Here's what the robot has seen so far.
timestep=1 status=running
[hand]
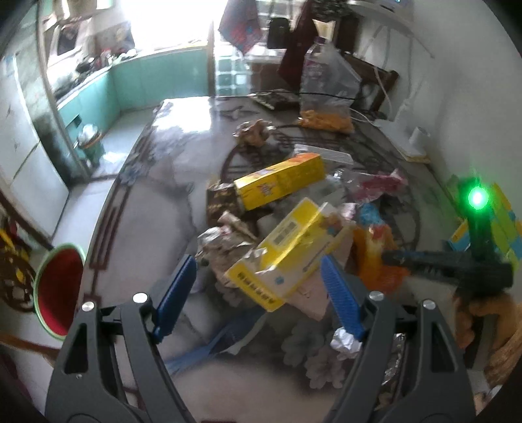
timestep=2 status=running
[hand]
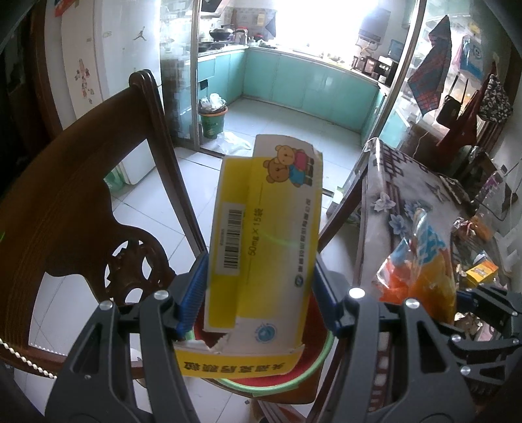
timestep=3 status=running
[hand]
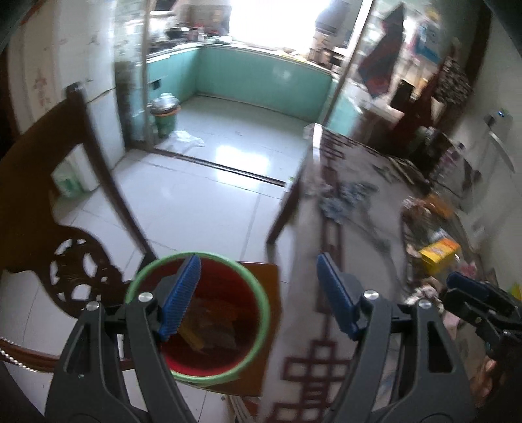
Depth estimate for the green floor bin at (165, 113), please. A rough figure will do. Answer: It's 144 centimetres away.
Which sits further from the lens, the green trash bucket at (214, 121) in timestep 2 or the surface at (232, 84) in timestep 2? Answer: The more distant is the surface at (232, 84) in timestep 2.
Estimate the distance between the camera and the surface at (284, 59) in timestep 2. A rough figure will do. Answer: Its depth is about 196 centimetres.
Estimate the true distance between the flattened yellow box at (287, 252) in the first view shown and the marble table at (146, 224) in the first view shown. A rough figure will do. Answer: My estimate is 23 centimetres.
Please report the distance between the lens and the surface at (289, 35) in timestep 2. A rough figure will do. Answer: Approximately 203 centimetres.
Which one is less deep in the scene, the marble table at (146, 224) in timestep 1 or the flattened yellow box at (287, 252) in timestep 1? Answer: Closer: the flattened yellow box
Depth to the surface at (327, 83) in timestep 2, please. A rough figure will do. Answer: Its depth is about 201 centimetres.
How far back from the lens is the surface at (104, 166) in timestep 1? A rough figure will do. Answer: Roughly 141 centimetres from the viewpoint.
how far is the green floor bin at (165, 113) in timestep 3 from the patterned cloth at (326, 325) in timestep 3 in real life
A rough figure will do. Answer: The distance is about 177 centimetres.
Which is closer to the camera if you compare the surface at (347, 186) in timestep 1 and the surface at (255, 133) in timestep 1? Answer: It's the surface at (347, 186) in timestep 1.
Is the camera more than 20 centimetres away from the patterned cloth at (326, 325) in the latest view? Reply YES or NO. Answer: YES
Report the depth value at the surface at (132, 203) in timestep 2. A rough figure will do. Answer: 119 centimetres.
